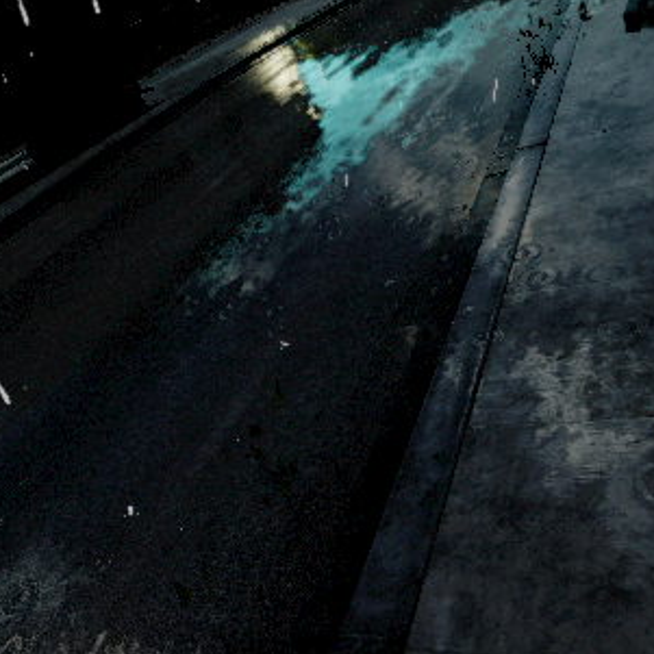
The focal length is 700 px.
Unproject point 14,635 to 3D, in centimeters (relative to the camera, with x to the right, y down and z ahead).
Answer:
(-195, 194, 452)

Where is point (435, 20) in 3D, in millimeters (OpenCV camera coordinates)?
(2668, -7431, 16656)

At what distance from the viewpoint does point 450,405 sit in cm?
418

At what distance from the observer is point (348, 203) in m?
8.60

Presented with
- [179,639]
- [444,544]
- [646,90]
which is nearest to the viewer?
[444,544]

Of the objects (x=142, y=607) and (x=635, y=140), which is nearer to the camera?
(x=142, y=607)

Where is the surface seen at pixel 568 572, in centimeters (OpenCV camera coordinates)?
(106, 107, 297)

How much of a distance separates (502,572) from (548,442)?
82 cm

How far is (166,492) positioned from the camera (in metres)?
5.13

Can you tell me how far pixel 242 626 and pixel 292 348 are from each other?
273 centimetres

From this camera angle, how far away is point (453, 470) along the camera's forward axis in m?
3.74

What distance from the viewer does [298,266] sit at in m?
7.59

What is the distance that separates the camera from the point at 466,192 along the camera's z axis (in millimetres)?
7464

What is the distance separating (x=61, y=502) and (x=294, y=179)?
6.15m

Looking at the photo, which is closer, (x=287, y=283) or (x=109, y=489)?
(x=109, y=489)

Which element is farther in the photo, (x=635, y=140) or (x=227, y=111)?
(x=227, y=111)

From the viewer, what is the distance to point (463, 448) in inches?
152

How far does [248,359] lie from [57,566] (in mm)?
2246

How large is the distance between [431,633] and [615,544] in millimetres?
898

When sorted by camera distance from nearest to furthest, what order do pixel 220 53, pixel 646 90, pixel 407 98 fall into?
pixel 646 90, pixel 407 98, pixel 220 53

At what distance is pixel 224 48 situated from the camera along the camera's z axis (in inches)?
1064

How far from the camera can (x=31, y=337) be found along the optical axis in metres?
9.02

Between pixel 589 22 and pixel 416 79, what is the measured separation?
10.9ft
